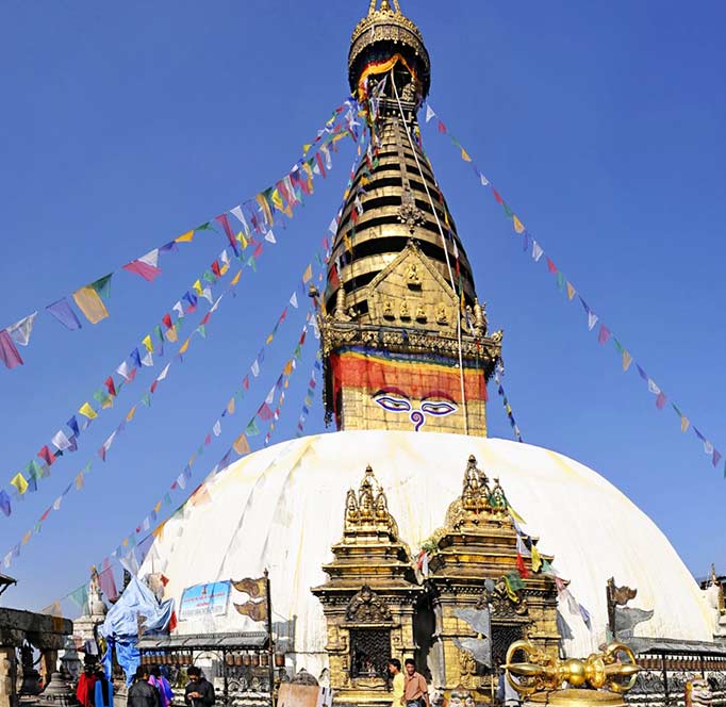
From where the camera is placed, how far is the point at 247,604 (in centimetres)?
2000

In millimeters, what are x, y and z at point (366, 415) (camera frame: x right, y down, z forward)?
(150, 2314, 29825)

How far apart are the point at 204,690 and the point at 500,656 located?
9375 mm

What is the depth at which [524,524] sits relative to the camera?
22.6 metres

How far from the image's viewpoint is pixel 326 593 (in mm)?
18705

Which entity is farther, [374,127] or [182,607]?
[374,127]

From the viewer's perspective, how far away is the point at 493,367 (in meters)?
32.9

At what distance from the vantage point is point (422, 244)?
114 ft

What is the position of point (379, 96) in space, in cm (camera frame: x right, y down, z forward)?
(83, -1262, 3944)

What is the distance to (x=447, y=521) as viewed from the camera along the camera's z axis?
20.7 metres

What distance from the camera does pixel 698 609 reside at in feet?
77.5

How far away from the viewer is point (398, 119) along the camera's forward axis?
3938 cm

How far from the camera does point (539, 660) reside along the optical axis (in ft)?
38.9

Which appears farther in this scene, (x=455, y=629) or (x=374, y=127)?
(x=374, y=127)

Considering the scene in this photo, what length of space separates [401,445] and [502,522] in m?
5.83

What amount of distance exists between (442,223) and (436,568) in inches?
791

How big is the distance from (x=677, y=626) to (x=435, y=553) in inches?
316

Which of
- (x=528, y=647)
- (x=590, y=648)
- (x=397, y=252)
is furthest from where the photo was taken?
(x=397, y=252)

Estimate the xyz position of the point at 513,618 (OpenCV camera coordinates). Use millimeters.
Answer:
(3610, 6329, 19064)

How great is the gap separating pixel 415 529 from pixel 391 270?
1339 centimetres

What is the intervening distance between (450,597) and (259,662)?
472 cm

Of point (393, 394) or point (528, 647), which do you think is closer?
point (528, 647)

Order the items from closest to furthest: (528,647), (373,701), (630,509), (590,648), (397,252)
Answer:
(528,647), (373,701), (590,648), (630,509), (397,252)
